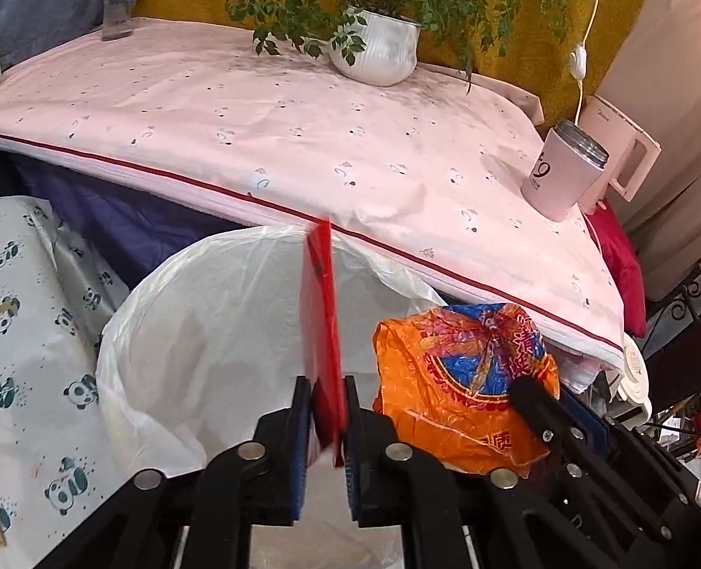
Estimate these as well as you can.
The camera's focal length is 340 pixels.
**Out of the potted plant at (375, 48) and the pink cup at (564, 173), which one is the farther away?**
The potted plant

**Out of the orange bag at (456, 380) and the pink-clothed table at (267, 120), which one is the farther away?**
The pink-clothed table

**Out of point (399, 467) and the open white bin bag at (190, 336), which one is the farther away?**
The open white bin bag at (190, 336)

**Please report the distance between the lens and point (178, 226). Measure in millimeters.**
537 millimeters

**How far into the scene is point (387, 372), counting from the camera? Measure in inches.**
6.3 inches

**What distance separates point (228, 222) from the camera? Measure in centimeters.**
28.4 centimeters

